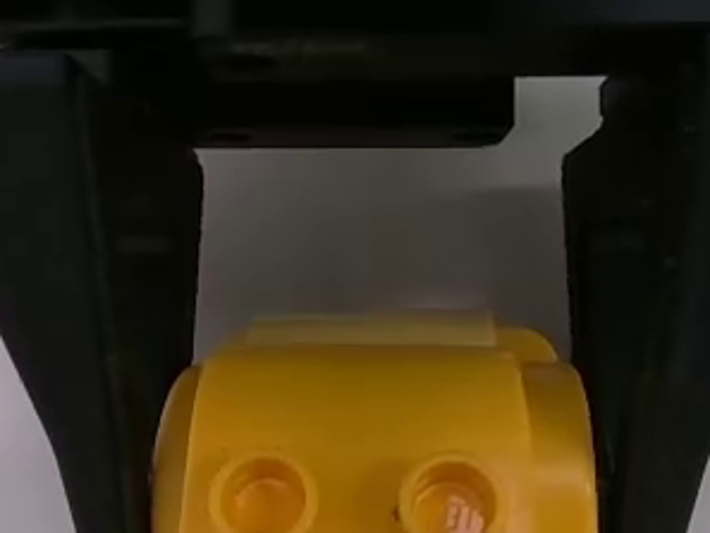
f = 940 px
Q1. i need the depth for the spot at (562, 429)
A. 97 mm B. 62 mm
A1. A. 97 mm

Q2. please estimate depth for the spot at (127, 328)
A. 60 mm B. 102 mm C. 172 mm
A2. B. 102 mm

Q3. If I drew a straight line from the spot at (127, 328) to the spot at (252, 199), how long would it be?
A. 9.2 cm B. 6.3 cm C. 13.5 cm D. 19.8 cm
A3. B. 6.3 cm

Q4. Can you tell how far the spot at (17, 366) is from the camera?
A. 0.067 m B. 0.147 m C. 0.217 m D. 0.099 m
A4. D. 0.099 m

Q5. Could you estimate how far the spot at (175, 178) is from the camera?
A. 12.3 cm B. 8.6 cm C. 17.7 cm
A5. A. 12.3 cm

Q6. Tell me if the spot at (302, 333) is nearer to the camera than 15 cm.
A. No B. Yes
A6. B. Yes

